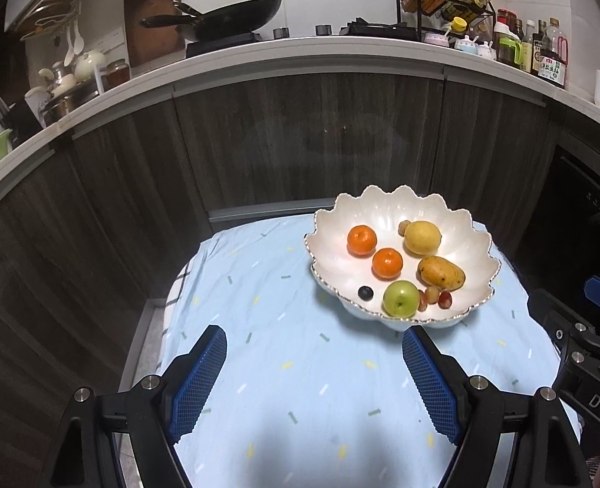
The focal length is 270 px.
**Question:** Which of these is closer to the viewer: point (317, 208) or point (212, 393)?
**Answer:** Point (212, 393)

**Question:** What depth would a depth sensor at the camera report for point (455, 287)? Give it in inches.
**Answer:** Approx. 13.0 inches

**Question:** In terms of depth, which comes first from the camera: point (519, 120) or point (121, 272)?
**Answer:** Point (519, 120)

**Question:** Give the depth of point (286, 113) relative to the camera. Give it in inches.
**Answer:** Approx. 20.2 inches

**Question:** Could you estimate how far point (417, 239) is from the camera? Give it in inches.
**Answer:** Approx. 15.0 inches

